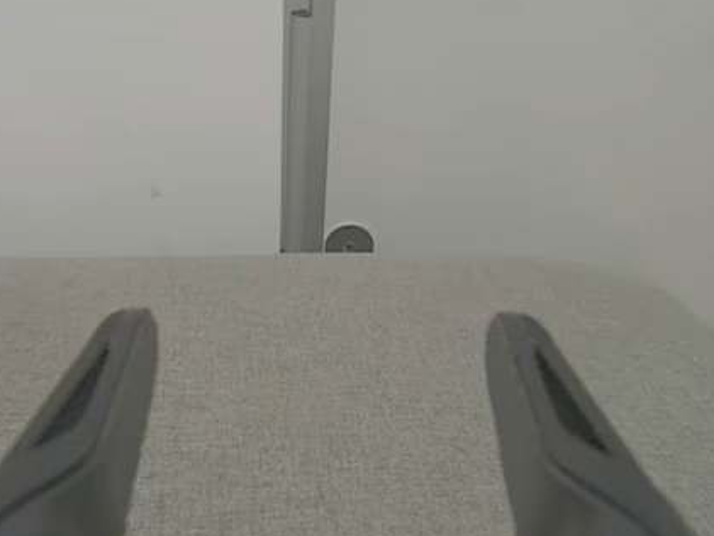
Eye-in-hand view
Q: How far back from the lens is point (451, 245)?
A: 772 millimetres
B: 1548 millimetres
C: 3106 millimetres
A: A
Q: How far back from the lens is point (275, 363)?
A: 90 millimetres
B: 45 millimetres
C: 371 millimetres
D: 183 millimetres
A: C
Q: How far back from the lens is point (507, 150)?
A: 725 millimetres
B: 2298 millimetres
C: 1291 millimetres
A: A
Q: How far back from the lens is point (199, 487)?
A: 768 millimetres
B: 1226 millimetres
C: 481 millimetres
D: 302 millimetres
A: D
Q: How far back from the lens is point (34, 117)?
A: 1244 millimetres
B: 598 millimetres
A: B
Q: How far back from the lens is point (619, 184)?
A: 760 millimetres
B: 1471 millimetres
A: A
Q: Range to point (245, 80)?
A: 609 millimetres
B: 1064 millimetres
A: A
